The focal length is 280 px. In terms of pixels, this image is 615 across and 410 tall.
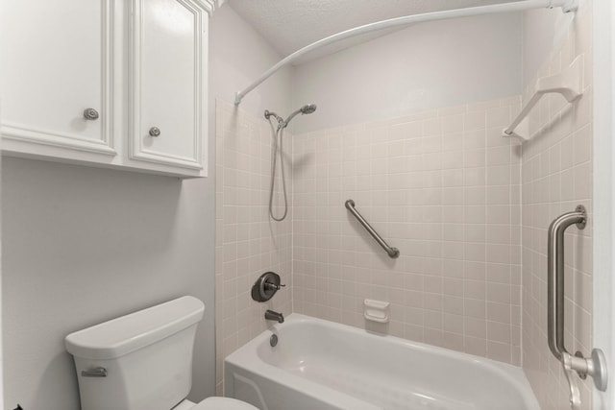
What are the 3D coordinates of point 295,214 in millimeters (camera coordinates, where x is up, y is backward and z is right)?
(-73, -2127, -91)

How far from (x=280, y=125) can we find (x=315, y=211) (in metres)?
0.65

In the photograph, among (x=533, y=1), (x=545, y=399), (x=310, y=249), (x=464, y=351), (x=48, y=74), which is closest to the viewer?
(x=48, y=74)

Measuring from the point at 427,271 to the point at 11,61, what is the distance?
1888 mm

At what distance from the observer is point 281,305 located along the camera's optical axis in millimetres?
2006

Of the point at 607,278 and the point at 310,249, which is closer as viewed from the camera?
the point at 607,278

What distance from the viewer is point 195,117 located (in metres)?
1.12

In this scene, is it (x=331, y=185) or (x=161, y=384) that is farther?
(x=331, y=185)

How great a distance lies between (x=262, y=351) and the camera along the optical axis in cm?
170

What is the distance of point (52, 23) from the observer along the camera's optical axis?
76cm

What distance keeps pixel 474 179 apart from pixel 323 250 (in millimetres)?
1039

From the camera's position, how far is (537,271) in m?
1.22

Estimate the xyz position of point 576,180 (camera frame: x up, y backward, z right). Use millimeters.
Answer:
(76, -889, 849)

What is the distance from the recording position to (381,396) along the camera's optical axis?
1.62 meters

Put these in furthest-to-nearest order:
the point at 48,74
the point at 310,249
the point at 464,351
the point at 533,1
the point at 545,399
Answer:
the point at 310,249, the point at 464,351, the point at 545,399, the point at 533,1, the point at 48,74

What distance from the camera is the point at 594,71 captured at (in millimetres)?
702

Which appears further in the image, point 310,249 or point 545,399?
point 310,249

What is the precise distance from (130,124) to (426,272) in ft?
5.33

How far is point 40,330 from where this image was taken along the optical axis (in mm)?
901

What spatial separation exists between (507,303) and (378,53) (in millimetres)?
1650

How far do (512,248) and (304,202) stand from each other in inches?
50.4

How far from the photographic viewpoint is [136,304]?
1.14 metres

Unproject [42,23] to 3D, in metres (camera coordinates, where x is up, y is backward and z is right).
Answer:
(0.48, -0.74, -0.70)
